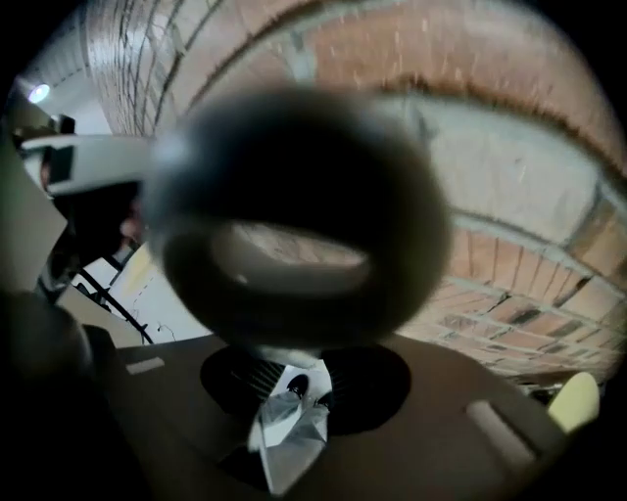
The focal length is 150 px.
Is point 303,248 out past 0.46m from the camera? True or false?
false
